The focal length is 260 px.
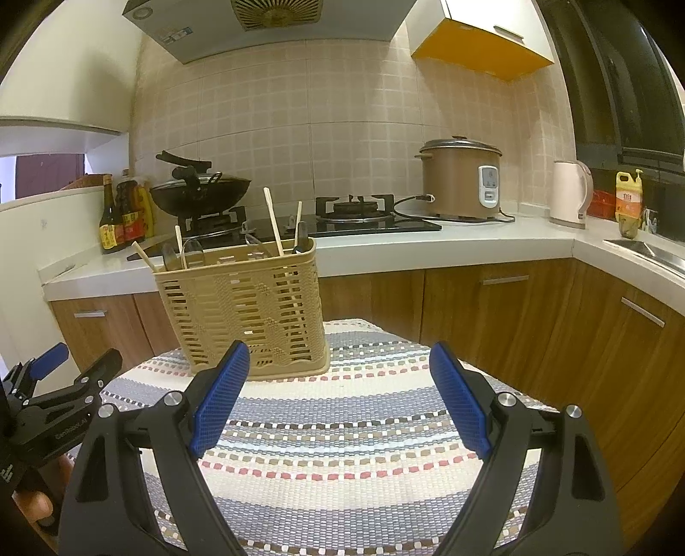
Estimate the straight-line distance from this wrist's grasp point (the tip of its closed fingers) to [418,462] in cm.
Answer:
14.6

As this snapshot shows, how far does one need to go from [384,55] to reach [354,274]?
0.992m

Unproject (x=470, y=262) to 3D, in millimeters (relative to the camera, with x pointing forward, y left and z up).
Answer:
(464, -249, 32)

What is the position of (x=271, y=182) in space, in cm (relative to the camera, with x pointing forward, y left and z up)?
(93.1, 26.7, 36.6)

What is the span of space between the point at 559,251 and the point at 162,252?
0.783 meters

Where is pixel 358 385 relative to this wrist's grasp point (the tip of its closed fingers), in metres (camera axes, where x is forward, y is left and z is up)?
(0.147, -0.019, -0.083)

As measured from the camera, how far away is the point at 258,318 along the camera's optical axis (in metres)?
0.266

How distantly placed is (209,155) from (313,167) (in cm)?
42.5

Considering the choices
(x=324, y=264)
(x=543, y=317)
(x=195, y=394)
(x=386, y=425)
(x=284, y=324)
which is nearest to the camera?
(x=195, y=394)

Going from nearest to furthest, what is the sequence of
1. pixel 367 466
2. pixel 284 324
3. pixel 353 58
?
pixel 367 466 → pixel 284 324 → pixel 353 58

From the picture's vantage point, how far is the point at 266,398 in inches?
10.51

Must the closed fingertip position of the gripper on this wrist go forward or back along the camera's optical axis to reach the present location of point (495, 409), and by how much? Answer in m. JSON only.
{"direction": "back", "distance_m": 0.066}

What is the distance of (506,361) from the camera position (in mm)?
603

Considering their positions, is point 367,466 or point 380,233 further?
point 380,233

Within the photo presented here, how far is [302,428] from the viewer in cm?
22.6

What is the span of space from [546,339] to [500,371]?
7.30 inches

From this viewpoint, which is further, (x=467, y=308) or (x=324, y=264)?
(x=467, y=308)

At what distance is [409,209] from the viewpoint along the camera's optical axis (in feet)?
3.126

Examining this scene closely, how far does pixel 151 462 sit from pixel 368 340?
317 millimetres

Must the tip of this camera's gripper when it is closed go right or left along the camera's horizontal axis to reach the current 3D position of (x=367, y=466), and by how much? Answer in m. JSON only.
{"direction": "right", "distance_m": 0.021}

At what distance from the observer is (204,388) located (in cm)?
7.5

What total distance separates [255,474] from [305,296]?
0.181m

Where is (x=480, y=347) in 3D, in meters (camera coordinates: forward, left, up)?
(0.567, -0.343, -0.168)

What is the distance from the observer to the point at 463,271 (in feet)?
1.583

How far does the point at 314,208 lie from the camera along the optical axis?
3.213 feet

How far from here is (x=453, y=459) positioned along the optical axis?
0.567 ft

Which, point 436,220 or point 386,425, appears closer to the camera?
point 386,425
